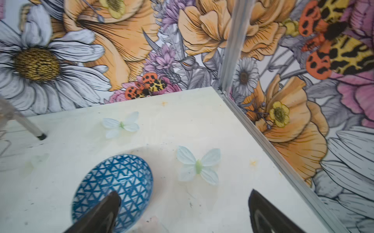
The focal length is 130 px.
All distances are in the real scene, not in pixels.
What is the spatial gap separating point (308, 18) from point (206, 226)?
0.409m

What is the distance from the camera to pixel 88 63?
37.3 centimetres

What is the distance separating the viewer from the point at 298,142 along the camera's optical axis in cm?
31.4

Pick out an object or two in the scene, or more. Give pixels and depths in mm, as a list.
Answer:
- blue triangle-patterned bowl [117, 177]: 254 mm

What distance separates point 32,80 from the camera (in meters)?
0.361

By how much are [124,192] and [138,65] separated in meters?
0.342

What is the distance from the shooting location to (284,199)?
9.68 inches

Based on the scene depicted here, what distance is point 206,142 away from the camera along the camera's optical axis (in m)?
0.335

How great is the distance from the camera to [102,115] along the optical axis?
0.404 metres

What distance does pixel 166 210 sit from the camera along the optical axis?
0.234 meters

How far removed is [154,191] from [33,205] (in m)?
0.220

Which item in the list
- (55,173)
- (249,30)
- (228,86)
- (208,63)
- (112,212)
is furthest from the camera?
(228,86)

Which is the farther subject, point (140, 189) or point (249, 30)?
point (249, 30)

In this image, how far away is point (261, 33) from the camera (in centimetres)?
35.5

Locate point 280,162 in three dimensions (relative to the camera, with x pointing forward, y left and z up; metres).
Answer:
(0.315, -0.236, -0.089)

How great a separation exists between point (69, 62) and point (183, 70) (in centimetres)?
33.3

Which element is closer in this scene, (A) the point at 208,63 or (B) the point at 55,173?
(B) the point at 55,173

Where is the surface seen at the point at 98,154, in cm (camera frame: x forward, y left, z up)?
(31.0, 19.9, -6.9)
